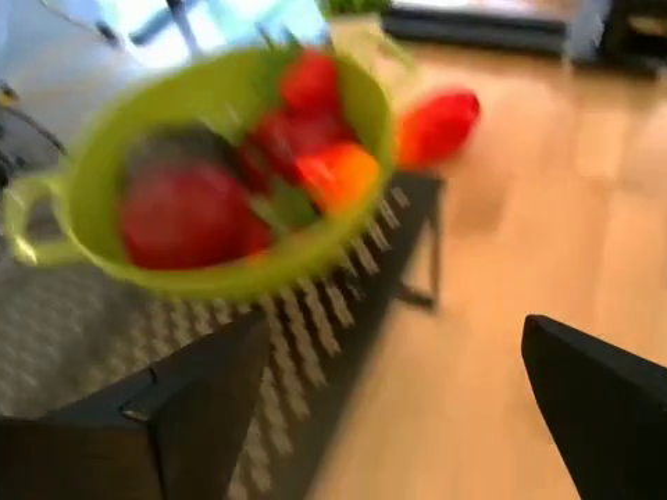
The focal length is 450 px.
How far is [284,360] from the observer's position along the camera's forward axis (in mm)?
213

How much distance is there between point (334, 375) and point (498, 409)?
0.602 feet

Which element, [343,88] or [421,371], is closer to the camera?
[343,88]

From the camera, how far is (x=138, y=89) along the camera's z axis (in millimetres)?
240

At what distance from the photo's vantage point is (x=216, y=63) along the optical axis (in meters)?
0.250

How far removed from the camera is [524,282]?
0.384m

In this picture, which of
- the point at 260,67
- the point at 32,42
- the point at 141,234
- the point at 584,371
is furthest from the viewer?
the point at 32,42

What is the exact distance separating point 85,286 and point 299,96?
0.161m

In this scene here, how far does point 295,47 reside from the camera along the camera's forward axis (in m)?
0.240

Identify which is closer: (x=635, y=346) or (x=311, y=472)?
(x=311, y=472)

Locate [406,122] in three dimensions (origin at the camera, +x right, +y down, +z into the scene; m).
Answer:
(0.074, -0.129, 0.455)

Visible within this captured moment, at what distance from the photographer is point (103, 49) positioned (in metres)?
2.564

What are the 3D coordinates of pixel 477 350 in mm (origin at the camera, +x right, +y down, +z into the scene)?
(116, 81, 355)

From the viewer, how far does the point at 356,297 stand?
0.226m

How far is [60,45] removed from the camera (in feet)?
8.765

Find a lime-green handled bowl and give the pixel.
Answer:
(223, 278)

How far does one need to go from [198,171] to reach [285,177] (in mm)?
48

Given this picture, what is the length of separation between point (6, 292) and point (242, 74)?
186 mm
